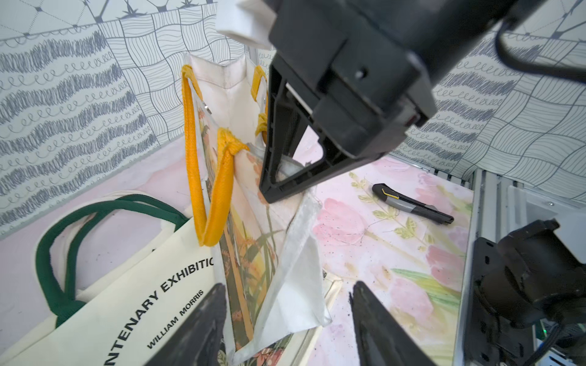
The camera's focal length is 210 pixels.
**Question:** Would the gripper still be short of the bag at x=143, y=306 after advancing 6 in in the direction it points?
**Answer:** no

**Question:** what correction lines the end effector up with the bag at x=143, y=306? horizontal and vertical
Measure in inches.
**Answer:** left 8 in and down 8 in

